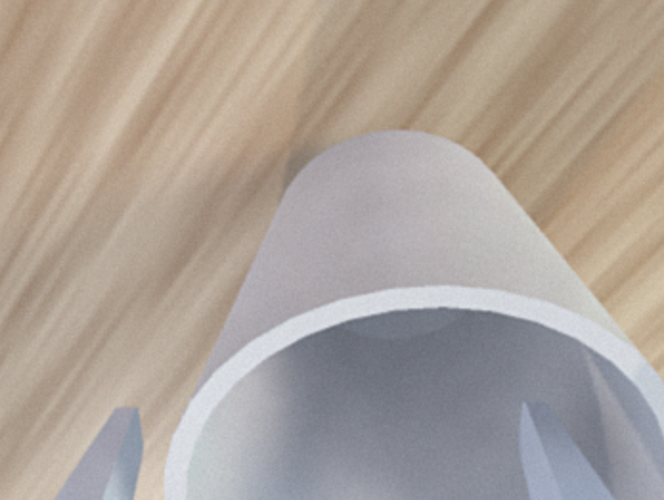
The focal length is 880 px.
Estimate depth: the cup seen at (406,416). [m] 0.178m, roughly.
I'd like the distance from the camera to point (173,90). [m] Somewhere near 0.172m.
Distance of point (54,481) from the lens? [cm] I'd say 22.3cm.
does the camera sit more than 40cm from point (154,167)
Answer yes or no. no
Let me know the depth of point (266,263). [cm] Depth: 13.7cm.
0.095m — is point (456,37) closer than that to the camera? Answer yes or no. no
